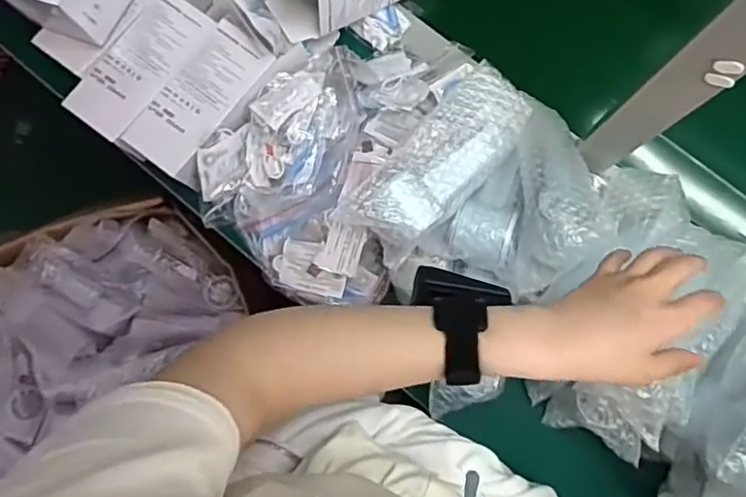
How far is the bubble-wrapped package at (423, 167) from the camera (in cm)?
56.3
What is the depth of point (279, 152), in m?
0.590
